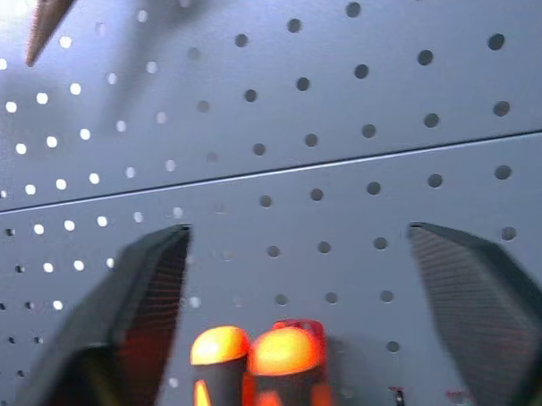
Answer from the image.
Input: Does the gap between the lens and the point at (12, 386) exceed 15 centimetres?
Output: Yes
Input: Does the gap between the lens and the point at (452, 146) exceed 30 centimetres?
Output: No
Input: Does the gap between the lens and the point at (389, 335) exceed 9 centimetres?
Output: Yes
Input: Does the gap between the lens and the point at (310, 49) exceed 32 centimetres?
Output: No
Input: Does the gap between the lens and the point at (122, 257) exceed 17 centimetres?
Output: No
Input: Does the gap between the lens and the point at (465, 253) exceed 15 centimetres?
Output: No
